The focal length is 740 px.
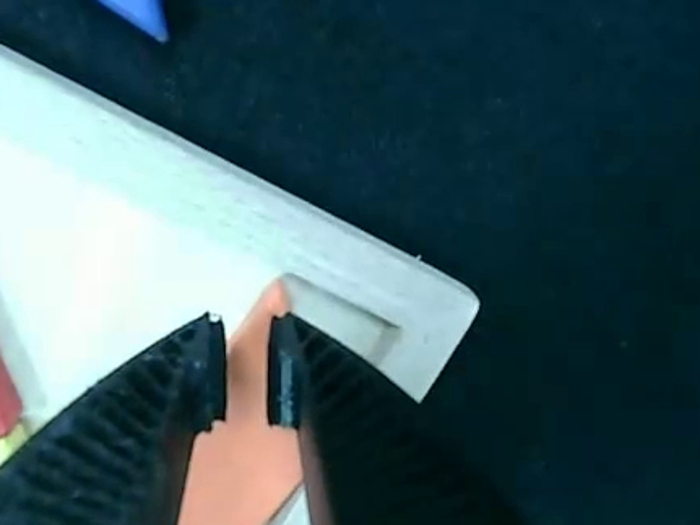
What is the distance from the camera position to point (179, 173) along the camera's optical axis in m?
0.119

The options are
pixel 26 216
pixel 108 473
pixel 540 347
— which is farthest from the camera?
pixel 540 347

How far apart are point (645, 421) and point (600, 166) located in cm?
5.3

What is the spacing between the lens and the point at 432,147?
13.1cm

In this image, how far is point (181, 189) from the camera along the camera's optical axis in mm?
120

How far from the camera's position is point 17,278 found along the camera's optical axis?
4.97 inches

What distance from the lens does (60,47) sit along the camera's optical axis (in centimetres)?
11.8

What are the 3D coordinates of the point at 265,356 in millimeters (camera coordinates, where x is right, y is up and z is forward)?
(-15, -17, 133)

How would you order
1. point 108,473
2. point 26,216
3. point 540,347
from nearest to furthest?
point 108,473 < point 26,216 < point 540,347

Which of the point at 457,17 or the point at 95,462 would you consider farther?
the point at 457,17

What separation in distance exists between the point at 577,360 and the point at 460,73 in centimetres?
6.0

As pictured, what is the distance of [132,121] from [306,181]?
0.104 ft

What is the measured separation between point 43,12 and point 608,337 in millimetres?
118

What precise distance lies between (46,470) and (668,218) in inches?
4.46

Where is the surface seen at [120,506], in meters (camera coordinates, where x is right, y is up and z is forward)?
(-0.027, -0.029, 0.086)

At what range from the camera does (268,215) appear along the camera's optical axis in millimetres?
122

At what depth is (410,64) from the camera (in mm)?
126

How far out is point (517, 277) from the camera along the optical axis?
0.463ft

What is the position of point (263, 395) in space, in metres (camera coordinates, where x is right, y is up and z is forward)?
(-0.016, -0.025, 0.135)

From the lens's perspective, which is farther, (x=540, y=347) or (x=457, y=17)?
(x=540, y=347)

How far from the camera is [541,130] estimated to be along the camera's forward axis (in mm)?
133

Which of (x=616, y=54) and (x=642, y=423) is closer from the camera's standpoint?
(x=616, y=54)
